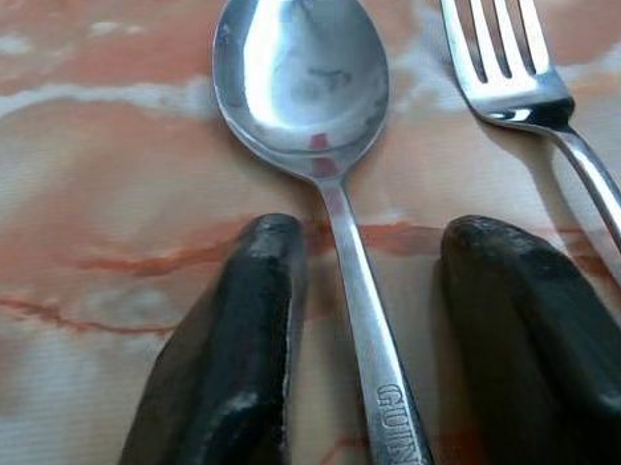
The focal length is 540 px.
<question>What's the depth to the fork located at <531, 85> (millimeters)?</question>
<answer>About 127 millimeters</answer>
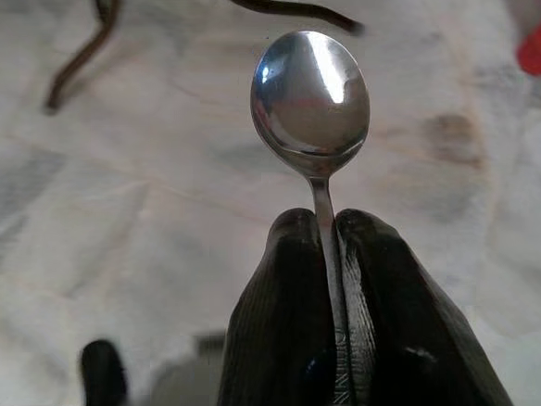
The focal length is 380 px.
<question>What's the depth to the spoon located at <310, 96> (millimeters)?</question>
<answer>About 112 millimeters</answer>
